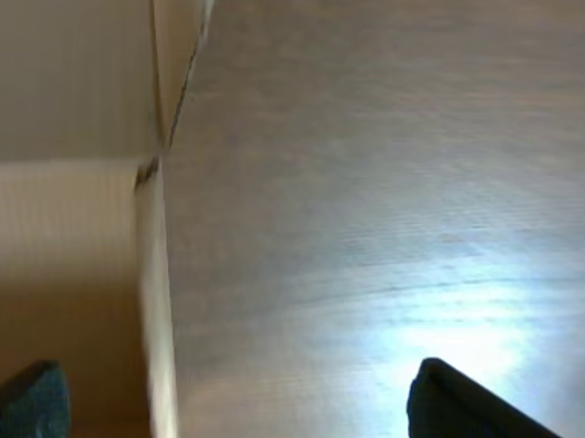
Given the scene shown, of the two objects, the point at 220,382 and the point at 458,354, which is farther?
the point at 458,354

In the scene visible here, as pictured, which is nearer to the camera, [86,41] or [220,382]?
[86,41]

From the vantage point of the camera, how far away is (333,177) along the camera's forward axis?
20.3 centimetres

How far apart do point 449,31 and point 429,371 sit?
150 mm

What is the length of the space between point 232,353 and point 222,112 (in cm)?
10.4

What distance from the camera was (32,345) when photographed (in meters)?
0.19

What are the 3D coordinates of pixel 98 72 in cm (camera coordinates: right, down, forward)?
(-6.9, -5.2, 16.8)

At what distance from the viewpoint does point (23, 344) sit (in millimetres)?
192

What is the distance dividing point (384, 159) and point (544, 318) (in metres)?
0.12

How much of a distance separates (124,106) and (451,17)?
12.9 cm

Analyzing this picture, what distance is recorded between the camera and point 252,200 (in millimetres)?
197

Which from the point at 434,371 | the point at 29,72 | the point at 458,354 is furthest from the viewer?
the point at 458,354

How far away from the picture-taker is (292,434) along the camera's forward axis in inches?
9.41

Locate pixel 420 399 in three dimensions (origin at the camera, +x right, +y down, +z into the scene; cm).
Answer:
(2.4, 3.3, 9.5)

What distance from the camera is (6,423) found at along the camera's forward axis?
0.07 metres

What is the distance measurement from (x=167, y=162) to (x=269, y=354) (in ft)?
0.32

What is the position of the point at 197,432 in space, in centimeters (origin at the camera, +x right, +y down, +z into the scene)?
(-4.4, 9.8, 22.6)

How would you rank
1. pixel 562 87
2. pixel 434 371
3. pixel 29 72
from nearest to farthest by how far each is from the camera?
pixel 434 371
pixel 29 72
pixel 562 87

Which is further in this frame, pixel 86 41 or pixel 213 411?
pixel 213 411

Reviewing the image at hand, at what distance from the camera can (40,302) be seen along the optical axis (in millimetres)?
188

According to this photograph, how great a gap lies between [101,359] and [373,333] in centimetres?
12.0

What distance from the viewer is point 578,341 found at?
264mm

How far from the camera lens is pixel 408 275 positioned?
0.23m
